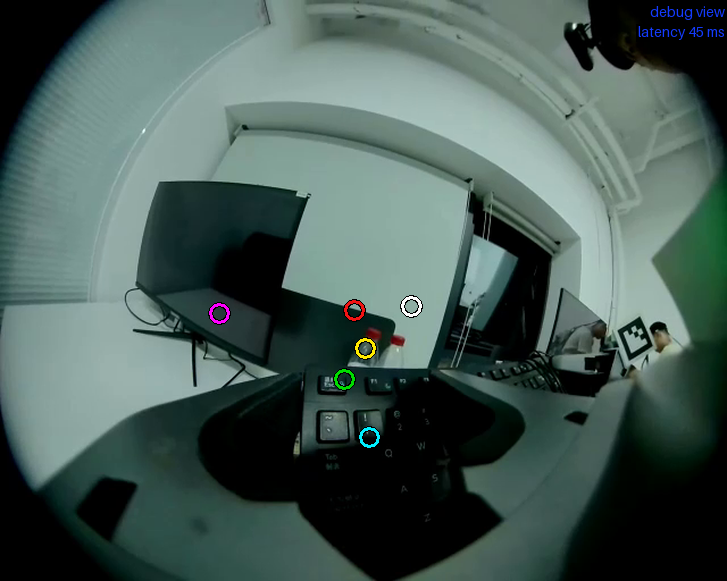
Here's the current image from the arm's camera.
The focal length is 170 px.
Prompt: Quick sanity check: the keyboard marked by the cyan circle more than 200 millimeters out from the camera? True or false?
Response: False

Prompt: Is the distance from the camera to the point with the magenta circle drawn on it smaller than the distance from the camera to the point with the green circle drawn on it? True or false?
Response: False

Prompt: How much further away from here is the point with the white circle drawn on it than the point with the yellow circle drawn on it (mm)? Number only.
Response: 289

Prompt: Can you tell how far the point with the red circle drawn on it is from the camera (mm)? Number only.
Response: 430

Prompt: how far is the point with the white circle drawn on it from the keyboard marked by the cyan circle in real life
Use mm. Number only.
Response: 607

